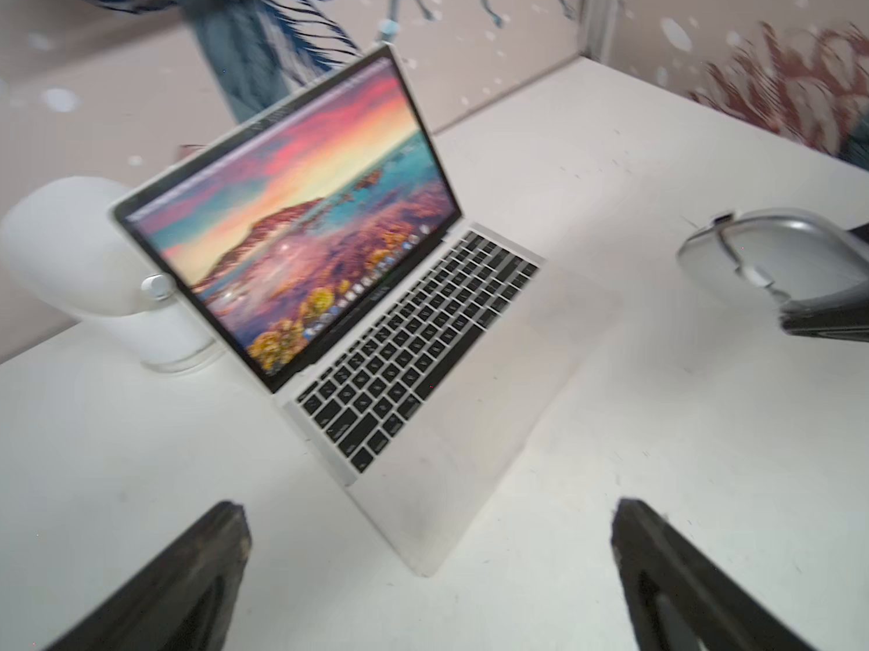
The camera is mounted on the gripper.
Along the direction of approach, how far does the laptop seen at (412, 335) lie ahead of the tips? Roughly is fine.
Looks like 12 in.
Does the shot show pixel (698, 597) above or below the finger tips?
Pixel (698, 597) appears below the finger tips in the shot.
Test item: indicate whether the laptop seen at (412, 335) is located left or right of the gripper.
Left.
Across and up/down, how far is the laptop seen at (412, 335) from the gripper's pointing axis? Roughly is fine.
Move the gripper 1 in left and 5 in down.
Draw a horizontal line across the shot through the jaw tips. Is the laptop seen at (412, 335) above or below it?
In the shot, the laptop seen at (412, 335) is above the jaw tips.
